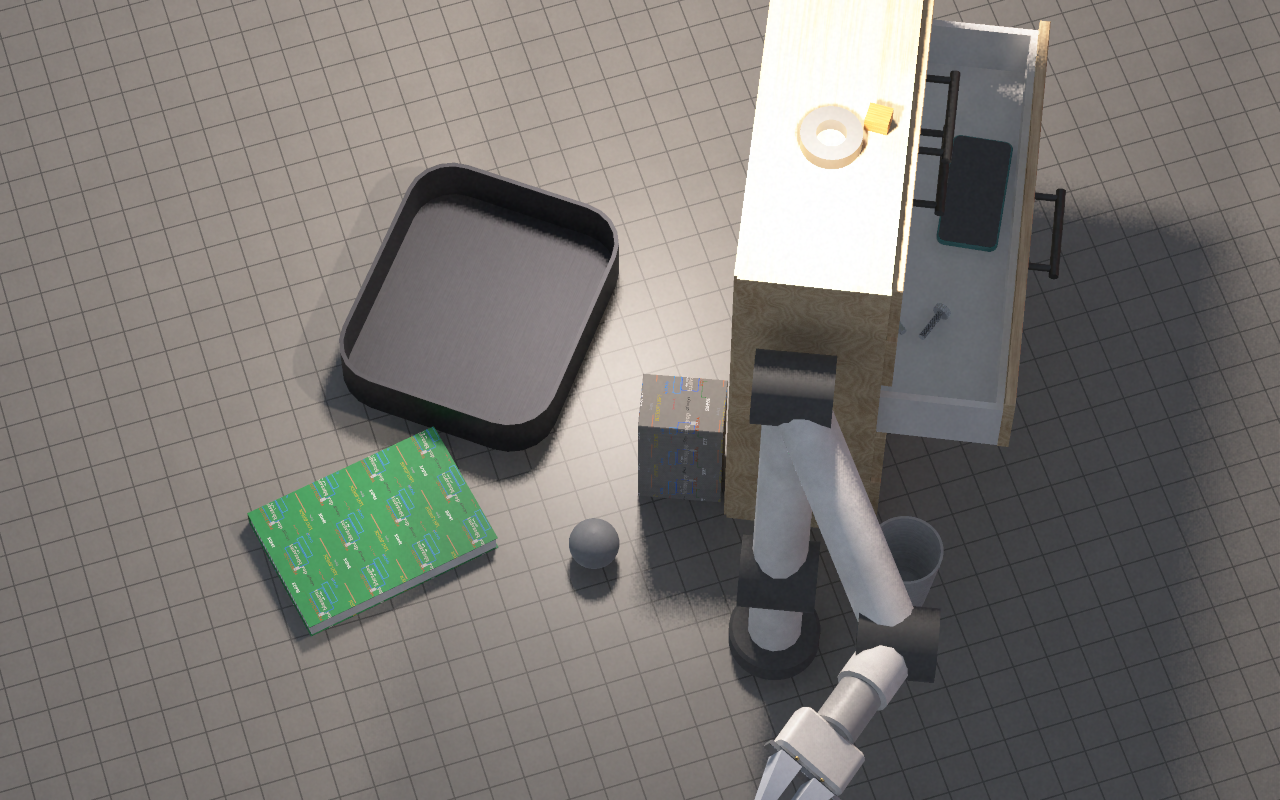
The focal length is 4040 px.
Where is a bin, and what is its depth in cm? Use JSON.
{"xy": [480, 306], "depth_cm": 468.4}
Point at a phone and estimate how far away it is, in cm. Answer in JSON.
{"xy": [975, 193], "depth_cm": 448.9}
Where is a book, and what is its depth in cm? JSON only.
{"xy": [372, 530], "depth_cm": 452.5}
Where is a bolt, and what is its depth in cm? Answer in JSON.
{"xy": [939, 314], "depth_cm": 441.1}
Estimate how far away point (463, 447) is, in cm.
460.2
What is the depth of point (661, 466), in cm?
450.3
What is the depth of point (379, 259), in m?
4.64
